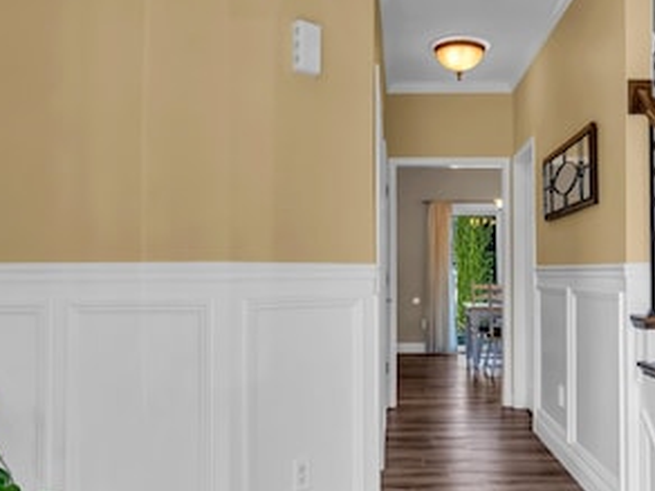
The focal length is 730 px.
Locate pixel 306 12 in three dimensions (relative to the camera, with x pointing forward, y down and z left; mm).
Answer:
(2637, -834, 65)

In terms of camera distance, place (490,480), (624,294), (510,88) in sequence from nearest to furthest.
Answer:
(624,294) → (490,480) → (510,88)

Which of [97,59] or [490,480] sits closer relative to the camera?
[97,59]

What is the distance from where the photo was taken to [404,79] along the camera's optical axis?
564 cm

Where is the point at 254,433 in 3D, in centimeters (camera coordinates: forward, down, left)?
(245, 63, 23)

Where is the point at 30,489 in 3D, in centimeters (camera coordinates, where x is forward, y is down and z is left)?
(244, 79, 94)

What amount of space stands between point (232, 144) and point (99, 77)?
1.54 feet

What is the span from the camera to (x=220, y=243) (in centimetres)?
241

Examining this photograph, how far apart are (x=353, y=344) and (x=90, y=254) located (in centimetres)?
99

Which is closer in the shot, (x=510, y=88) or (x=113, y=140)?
(x=113, y=140)

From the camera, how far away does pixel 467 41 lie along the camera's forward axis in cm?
407

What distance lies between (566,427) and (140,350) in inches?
97.3

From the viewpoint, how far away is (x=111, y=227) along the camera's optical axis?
2.44m

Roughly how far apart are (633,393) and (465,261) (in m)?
7.75

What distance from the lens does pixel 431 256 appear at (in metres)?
10.1

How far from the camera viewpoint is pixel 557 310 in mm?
4146

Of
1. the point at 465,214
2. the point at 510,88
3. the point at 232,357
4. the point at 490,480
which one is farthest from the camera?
the point at 465,214

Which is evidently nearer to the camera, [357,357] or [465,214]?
[357,357]

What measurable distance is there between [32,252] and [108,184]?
0.33 m

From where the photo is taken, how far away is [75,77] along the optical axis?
2449 mm

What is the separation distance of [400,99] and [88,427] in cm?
405

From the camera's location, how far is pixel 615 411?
9.93ft

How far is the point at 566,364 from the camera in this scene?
3870 mm
